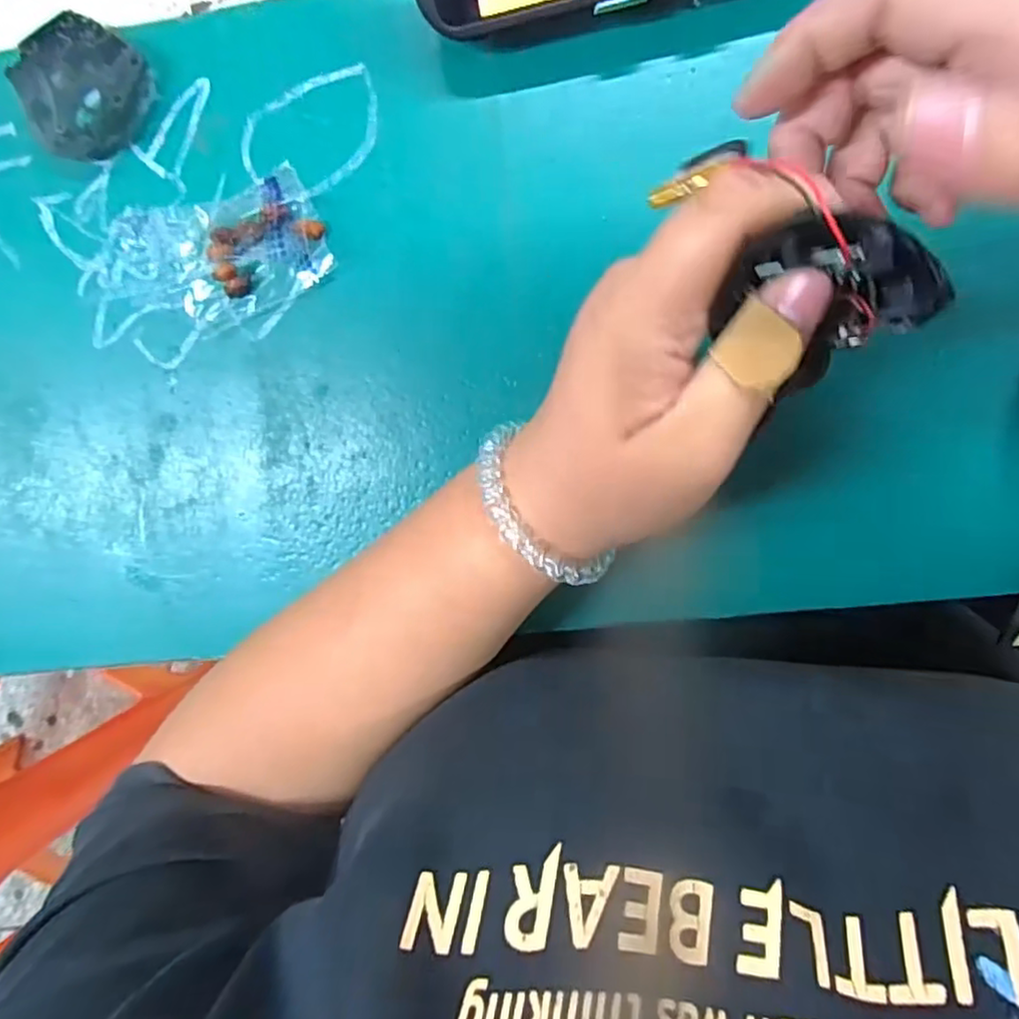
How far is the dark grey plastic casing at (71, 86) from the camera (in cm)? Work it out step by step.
Edge pixels: (40, 26), (126, 148)
True span ≈ 6.9 cm
Apparent span = √((126 - 40)² + (148 - 26)²) = 149 px
Focal length ≈ 640 px
Distance = focal length × true span / apparent span = 640 × 6.9 / 149 = 29.6 cm
